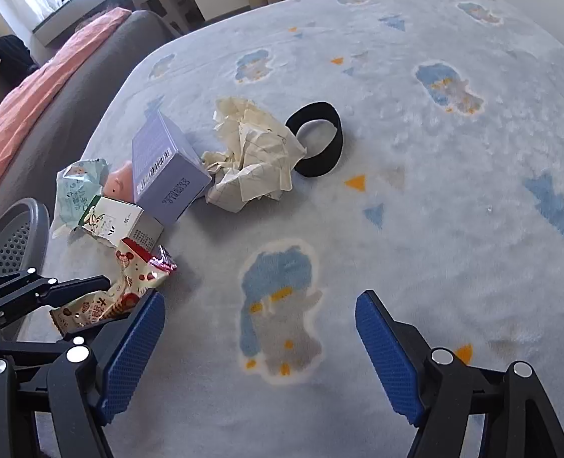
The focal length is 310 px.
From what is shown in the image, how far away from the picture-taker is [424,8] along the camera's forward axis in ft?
1.06

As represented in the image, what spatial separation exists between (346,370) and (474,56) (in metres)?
0.32

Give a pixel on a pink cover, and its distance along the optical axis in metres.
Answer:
[10,118], 0.494 metres

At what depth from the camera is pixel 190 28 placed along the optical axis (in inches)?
70.18

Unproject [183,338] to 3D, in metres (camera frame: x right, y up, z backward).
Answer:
(-0.064, -0.073, -0.186)

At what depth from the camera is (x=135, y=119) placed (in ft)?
1.20

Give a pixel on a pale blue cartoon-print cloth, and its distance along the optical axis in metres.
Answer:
(411, 203), 0.188 metres

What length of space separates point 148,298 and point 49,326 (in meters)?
0.22

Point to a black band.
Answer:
[318, 146]

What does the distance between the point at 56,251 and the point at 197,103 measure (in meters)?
0.24

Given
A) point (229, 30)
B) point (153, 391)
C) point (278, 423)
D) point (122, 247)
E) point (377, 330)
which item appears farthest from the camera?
point (229, 30)

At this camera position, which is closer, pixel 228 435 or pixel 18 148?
pixel 228 435

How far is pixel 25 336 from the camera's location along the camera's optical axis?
0.738 feet

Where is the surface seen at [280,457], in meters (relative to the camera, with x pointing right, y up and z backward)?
(0.002, -0.123, -0.132)

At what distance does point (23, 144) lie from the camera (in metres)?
0.48

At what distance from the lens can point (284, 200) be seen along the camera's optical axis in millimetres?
220

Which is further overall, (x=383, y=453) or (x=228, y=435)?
(x=228, y=435)

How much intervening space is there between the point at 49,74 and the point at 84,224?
2.349 ft

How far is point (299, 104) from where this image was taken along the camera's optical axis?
0.27 meters

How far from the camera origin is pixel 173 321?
0.19 m
